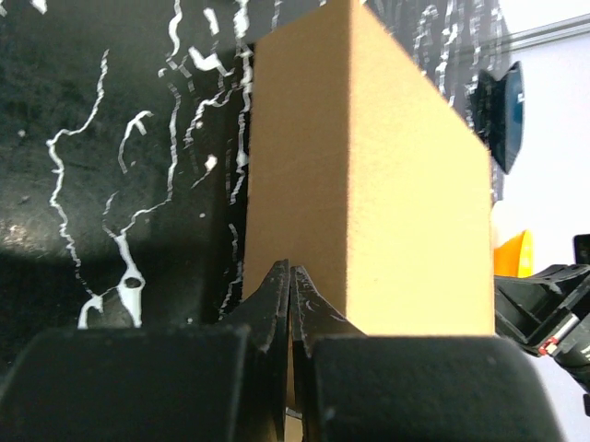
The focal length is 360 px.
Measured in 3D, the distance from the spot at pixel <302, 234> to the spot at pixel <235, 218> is 0.049 meters.
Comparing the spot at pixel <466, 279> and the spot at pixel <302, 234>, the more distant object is the spot at pixel <466, 279>.
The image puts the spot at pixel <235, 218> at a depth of 0.188 meters.
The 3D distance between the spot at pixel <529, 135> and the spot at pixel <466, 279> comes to 0.657 meters.
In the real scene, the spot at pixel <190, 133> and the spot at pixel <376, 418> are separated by 0.156 meters, point to point.
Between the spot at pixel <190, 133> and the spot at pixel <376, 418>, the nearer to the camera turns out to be the spot at pixel <376, 418>.
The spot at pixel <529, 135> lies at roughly 0.748 meters from the camera.
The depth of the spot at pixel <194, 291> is 0.170 meters.
